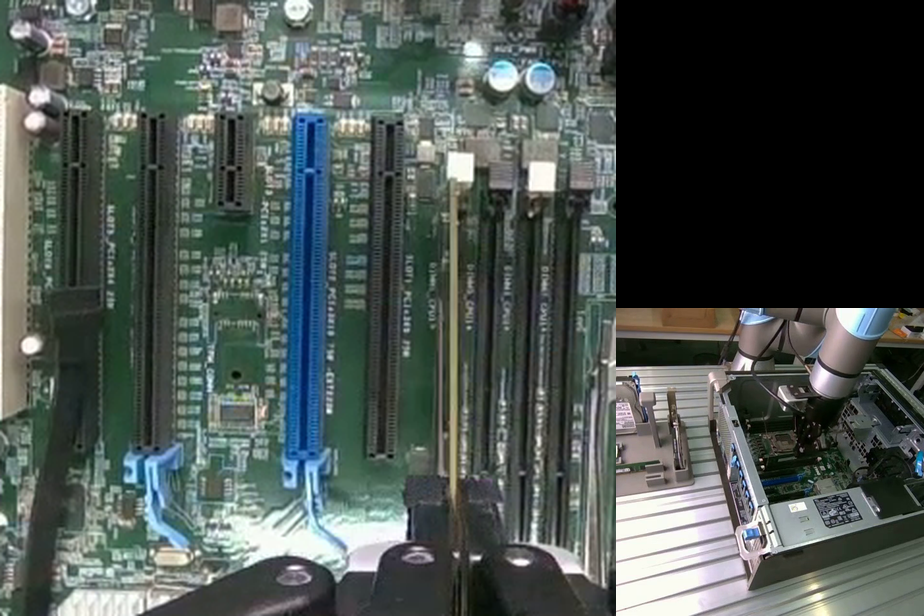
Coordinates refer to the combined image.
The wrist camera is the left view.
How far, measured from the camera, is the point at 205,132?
0.685 feet

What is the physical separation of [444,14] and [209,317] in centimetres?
10.4

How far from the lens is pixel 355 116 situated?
0.669 feet

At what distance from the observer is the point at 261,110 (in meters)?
0.207

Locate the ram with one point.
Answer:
[454,336]

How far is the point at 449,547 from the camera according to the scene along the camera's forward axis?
11.7 cm

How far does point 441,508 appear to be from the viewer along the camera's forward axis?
0.141 m

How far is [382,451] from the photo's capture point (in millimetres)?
205

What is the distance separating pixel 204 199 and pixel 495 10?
0.310 ft

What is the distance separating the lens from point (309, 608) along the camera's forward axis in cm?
9.8

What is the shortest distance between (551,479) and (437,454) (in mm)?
32

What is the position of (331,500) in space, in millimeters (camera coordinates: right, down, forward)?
(7, 53, 213)

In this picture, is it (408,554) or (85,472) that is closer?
(408,554)

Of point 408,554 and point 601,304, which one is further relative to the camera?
point 601,304

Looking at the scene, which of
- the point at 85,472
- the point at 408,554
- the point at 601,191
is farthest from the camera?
the point at 85,472

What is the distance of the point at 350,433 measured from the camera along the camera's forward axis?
21.1 centimetres

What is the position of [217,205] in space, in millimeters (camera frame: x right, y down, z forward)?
(-23, -27, 201)
